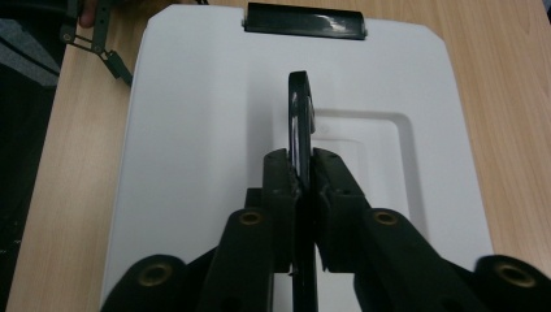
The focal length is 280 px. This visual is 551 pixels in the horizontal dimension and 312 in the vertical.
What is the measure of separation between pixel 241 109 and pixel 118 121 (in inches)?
7.13

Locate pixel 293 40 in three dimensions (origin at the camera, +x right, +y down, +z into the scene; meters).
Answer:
(0.011, -0.072, 0.176)

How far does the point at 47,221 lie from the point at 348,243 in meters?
0.28

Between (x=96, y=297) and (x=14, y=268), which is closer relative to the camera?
(x=96, y=297)

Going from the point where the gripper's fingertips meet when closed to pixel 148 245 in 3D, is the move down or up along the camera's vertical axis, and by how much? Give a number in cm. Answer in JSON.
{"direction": "down", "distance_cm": 3.6}

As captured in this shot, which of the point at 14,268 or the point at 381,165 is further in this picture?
the point at 14,268

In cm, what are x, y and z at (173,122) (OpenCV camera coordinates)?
(-5.6, -1.8, 15.5)

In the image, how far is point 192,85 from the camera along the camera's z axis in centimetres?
16.2

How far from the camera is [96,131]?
0.28 meters

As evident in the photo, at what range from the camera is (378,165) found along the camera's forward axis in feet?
0.55

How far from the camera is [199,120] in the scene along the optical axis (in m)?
0.16

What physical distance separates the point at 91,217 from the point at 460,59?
44.3 centimetres

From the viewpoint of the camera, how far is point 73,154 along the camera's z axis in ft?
0.88

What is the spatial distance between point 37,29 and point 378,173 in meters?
0.47

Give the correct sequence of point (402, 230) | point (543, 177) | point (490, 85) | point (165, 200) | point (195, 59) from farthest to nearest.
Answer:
point (490, 85), point (543, 177), point (195, 59), point (165, 200), point (402, 230)

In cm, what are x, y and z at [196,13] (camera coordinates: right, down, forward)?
(-4.9, -8.8, 17.5)

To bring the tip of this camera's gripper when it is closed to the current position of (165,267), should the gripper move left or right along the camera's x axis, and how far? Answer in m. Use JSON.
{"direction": "left", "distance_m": 0.031}

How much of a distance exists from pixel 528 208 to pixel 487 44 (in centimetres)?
20.7

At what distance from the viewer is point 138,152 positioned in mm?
149

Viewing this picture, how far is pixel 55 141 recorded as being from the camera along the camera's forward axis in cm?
26.8

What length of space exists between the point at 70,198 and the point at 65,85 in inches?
4.63

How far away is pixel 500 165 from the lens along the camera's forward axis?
31.3 centimetres

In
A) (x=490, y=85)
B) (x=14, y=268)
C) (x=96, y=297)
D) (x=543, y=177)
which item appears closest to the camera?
(x=96, y=297)

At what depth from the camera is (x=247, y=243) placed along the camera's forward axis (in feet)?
0.20

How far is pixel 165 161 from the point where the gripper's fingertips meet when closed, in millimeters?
76

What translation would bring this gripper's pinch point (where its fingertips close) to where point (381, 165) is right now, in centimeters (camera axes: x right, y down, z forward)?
(5.5, -0.1, 5.7)

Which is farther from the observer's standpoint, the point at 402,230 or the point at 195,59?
the point at 195,59
